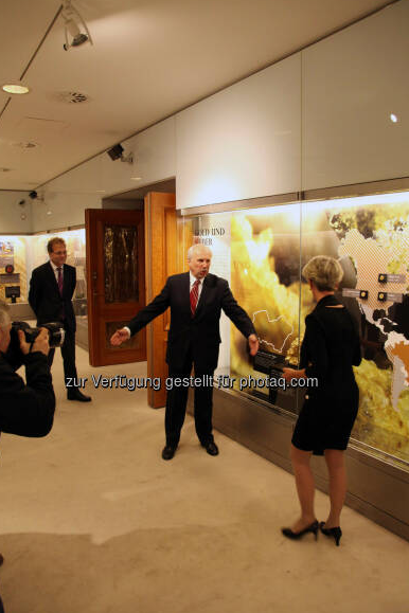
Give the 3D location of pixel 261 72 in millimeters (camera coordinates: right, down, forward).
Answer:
(419, -1734, 3410)

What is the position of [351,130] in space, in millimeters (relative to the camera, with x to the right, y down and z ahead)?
(874, -1049, 2757)

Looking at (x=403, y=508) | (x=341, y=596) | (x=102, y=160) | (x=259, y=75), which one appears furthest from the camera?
(x=102, y=160)

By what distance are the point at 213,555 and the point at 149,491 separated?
786mm

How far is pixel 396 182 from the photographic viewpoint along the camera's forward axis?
2.53 meters

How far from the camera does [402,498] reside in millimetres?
2661

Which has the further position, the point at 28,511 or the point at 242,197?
the point at 242,197

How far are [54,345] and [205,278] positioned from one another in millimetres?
1587

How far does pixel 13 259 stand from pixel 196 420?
8.43 metres

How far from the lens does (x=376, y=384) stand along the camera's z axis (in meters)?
2.93

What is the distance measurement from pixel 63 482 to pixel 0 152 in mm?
5005

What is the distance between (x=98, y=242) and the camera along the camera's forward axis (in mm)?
6475

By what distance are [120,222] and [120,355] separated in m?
1.92

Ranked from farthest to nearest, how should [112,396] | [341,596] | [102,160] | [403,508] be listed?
[102,160] > [112,396] > [403,508] > [341,596]

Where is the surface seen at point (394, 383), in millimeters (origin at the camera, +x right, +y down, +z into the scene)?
(1142, 464, 2810)

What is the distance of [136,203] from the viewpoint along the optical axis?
6.62 metres

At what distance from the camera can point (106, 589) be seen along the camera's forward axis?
89.6 inches

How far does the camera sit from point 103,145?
19.5 ft

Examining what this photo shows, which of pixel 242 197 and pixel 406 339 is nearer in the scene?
pixel 406 339

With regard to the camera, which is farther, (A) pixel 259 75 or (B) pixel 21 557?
(A) pixel 259 75

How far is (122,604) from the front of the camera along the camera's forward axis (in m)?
2.18

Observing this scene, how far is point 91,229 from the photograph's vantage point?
637cm

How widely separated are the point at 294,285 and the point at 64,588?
7.76 feet
